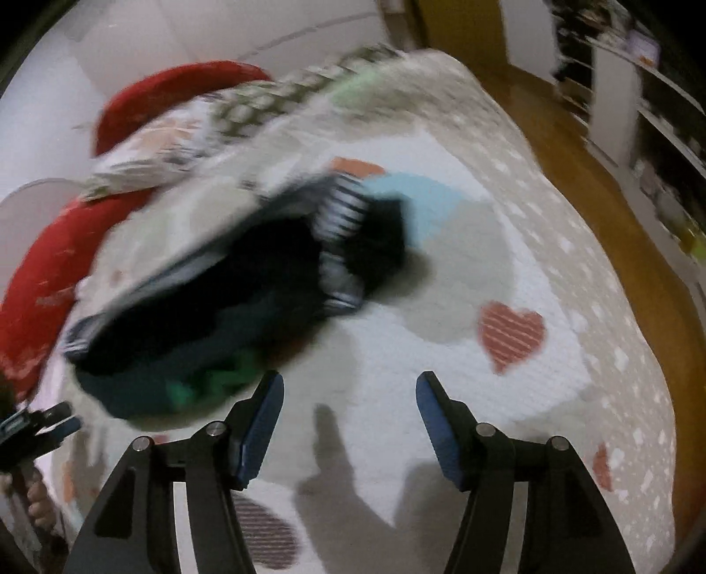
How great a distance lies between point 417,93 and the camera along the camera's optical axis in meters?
0.243

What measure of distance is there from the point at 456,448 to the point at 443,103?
0.330m

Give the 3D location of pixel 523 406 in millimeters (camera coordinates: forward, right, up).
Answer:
(119, 96, -56)

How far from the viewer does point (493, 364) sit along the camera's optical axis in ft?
0.442

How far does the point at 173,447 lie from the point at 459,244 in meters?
0.193

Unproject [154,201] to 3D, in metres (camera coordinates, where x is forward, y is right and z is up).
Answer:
(0.504, -0.475, 0.252)

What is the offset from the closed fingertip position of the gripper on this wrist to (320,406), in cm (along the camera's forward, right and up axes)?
(2.7, -1.8, -2.5)

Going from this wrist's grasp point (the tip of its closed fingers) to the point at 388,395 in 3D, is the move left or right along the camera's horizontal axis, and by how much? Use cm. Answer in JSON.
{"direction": "right", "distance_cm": 2.2}

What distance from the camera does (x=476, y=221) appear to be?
17.5 cm

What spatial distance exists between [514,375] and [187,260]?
213 millimetres

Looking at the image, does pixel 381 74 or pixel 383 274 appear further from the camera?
pixel 381 74

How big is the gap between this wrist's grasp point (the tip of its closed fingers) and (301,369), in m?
0.054

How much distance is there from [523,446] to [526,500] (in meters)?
0.074

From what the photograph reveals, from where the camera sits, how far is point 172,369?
157 mm

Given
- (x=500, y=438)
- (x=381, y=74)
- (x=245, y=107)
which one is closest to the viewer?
(x=500, y=438)

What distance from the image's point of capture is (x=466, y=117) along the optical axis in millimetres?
230

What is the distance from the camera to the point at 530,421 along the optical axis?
114 mm

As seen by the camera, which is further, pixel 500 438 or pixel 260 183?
pixel 260 183

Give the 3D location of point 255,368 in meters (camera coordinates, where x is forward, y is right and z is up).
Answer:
(0.177, -0.065, -0.045)

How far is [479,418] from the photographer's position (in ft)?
0.408

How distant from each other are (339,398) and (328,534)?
0.086 metres

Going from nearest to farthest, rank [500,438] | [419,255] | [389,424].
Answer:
[500,438] → [389,424] → [419,255]

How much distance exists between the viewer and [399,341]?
15.9 cm

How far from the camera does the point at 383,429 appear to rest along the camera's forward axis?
138 mm

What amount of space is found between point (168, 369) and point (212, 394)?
0.037m

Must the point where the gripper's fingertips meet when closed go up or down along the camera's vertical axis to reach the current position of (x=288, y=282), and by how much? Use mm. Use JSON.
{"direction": "up", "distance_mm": 50}
